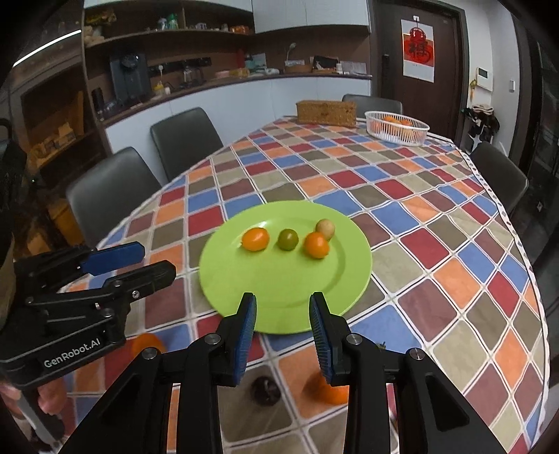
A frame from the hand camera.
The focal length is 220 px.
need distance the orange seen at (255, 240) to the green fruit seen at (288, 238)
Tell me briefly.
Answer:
Approximately 43 mm.
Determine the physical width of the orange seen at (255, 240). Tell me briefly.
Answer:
37 mm wide.
